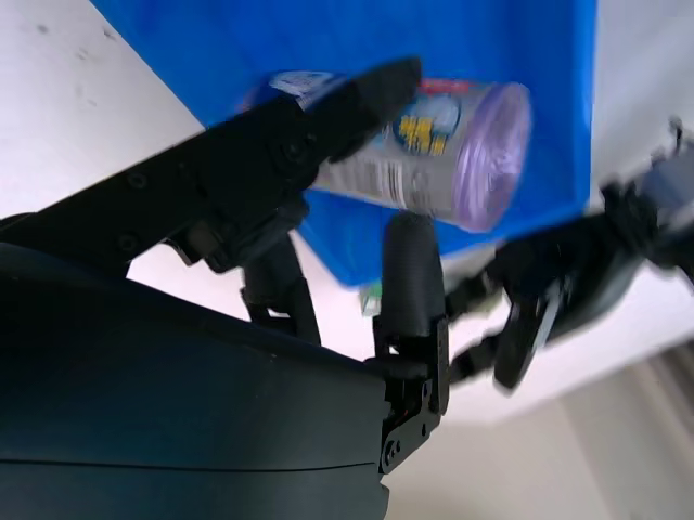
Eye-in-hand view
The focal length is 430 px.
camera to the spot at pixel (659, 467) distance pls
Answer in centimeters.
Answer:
100.9 centimeters
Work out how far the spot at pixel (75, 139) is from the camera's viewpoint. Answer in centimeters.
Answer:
26.6 centimeters
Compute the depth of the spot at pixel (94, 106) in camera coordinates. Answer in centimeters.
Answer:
25.0 centimeters
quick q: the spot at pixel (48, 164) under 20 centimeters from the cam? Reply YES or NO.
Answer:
NO
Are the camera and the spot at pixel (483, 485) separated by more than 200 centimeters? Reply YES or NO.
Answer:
NO
